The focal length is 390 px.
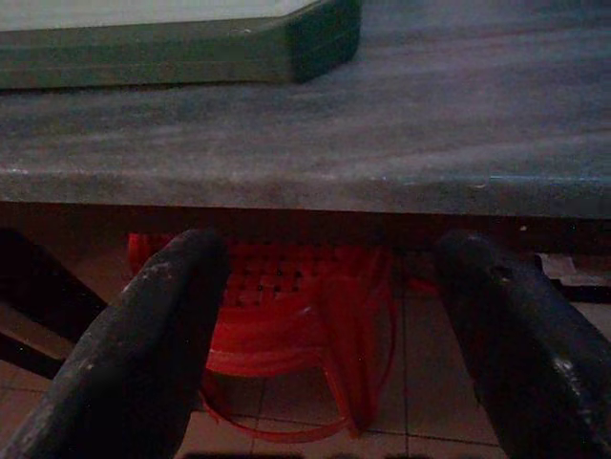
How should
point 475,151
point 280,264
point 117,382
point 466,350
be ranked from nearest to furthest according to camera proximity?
point 117,382 < point 466,350 < point 475,151 < point 280,264

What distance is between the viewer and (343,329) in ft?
1.25

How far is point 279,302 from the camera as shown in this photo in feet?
1.15

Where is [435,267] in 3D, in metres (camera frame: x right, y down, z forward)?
(0.033, 0.010, 0.102)

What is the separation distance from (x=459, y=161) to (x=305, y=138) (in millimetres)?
49

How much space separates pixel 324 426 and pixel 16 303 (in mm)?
533

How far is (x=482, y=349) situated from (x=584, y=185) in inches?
2.57

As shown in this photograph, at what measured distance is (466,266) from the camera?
0.08 m

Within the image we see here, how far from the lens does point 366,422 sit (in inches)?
25.97

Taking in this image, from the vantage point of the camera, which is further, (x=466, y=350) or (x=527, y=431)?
(x=466, y=350)

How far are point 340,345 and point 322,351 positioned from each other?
0.02m

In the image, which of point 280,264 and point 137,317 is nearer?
point 137,317

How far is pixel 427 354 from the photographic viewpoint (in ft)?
2.48

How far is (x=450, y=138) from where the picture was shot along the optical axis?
12.2 centimetres

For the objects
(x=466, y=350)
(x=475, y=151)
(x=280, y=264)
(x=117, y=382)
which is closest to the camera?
(x=117, y=382)

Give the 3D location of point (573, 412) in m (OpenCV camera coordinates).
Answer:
(0.036, 0.025, 0.053)

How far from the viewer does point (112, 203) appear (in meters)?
0.14

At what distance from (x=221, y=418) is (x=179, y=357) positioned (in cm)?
73.0

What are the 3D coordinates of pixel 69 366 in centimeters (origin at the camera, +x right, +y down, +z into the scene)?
(-3.5, 2.0, 5.6)

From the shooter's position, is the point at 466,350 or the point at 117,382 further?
the point at 466,350

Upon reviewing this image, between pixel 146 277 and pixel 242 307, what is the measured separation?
289mm

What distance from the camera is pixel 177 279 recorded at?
0.07 metres

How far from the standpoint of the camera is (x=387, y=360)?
747 mm
